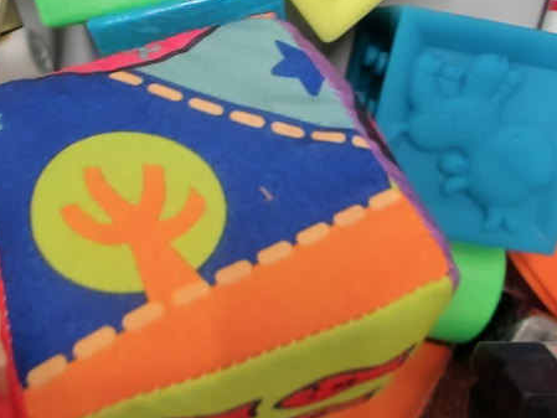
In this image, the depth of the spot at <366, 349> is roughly 0.116 metres.
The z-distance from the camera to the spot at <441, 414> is 0.198 metres.
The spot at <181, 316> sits 0.103 metres from the camera.
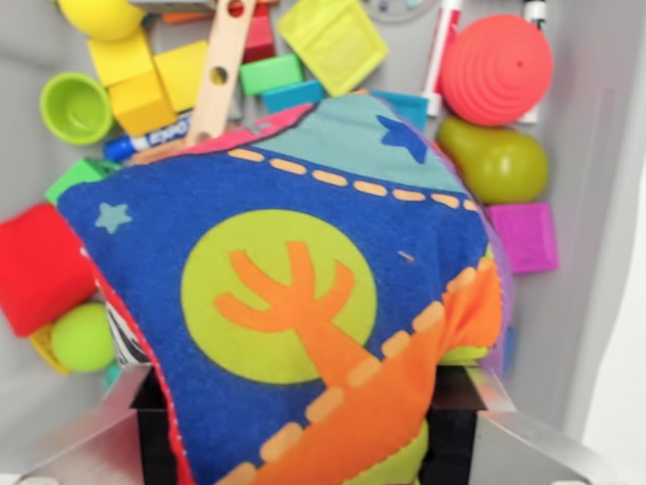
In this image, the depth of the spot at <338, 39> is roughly 0.378 metres.
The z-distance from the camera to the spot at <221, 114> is 0.406 metres.
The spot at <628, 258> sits 0.382 metres from the camera.
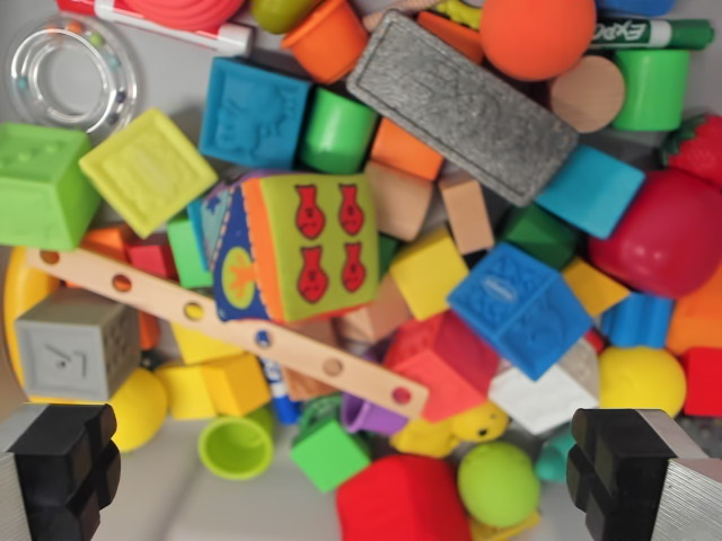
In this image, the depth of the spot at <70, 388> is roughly 0.363 metres.
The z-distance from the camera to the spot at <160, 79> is 0.376 metres.
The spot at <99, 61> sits 0.361 metres from the camera.
